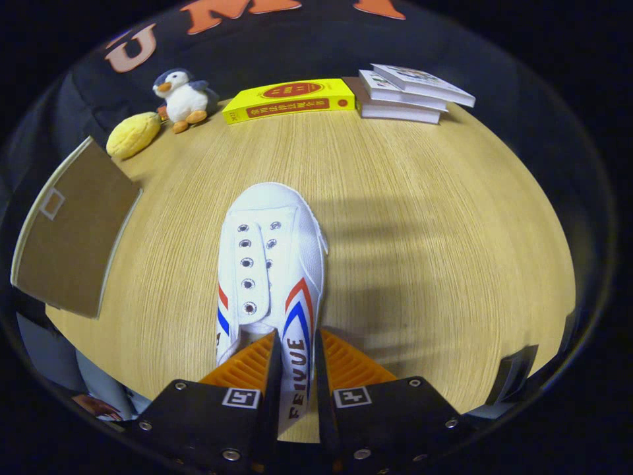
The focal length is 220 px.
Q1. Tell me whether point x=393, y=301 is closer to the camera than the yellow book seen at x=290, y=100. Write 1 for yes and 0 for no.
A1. 1

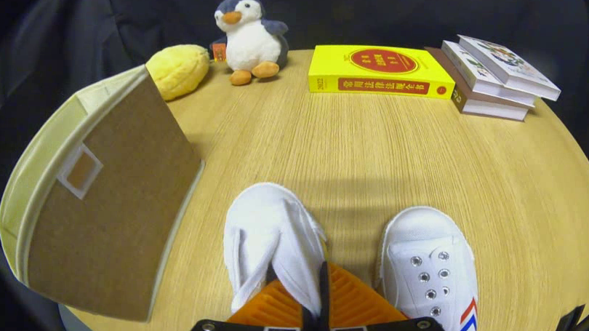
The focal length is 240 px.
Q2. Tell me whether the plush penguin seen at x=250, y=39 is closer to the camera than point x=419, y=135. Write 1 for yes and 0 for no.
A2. 0

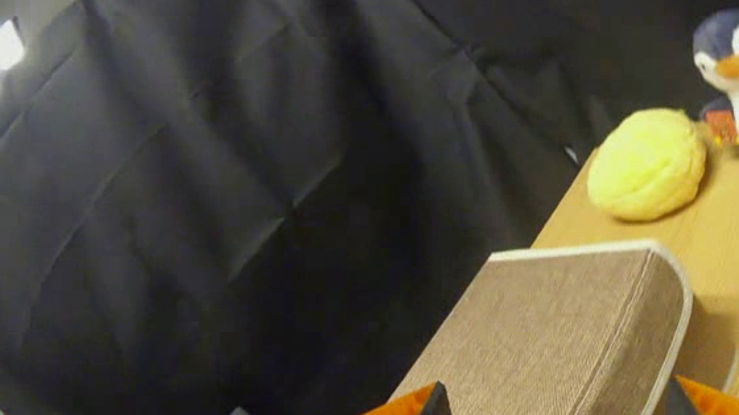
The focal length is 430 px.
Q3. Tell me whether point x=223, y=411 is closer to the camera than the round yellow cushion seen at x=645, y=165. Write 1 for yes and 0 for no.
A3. 0

